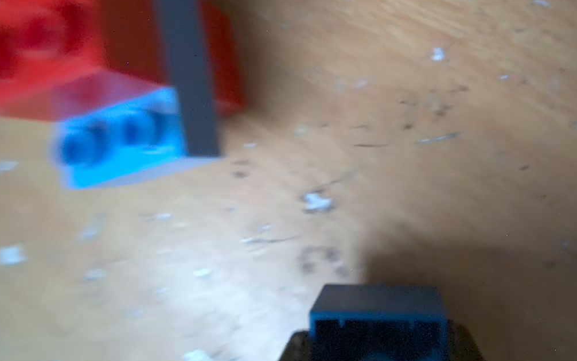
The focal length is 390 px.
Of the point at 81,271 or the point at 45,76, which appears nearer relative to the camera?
the point at 45,76

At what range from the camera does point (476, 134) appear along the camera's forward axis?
0.341 feet

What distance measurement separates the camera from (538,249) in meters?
0.099

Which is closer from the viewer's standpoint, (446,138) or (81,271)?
(446,138)

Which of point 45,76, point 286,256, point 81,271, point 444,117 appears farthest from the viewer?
point 81,271

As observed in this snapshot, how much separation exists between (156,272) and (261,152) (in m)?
0.053

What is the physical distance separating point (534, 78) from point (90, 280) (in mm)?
158

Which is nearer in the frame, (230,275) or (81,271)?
(230,275)

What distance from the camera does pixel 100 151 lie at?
0.101 metres

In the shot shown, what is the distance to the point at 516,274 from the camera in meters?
0.102

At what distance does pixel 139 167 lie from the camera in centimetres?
10.1

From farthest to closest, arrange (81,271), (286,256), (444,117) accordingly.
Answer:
1. (81,271)
2. (286,256)
3. (444,117)

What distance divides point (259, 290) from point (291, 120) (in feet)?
0.169

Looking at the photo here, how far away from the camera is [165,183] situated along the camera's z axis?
0.142 m

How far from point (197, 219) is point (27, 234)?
68mm

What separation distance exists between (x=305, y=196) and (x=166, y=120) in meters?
0.047

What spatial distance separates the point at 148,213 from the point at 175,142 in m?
0.055

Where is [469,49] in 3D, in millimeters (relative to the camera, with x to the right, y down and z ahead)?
(54, -36, 103)

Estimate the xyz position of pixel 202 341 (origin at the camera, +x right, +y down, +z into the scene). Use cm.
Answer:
(-2.6, 4.7, 13.9)

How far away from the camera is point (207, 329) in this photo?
138 millimetres

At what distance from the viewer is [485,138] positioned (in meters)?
0.103

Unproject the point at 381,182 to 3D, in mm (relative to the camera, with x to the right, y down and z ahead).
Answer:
(29, 1, 115)

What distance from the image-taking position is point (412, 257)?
11.2 centimetres
